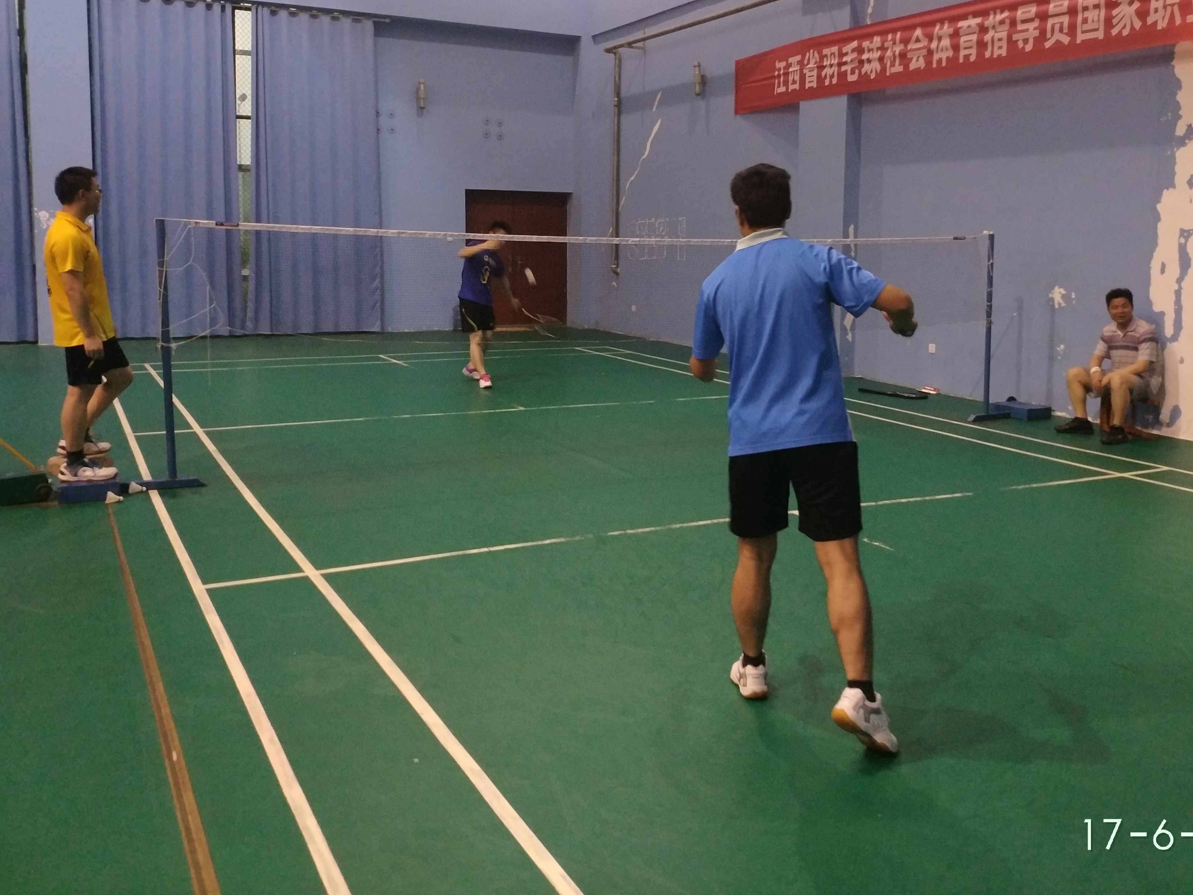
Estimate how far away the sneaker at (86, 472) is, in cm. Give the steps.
Edges: (54, 473), (117, 470)
Actual span parallel to the image plane ~ 35.1 cm
Span in pixels = sqrt((117 - 54)**2 + (473 - 470)**2) = 63 px
Focal length ~ 1170 px
Depth = focal length * actual span / span in pixels = 1170 * 35.1 / 63 = 651.9 cm
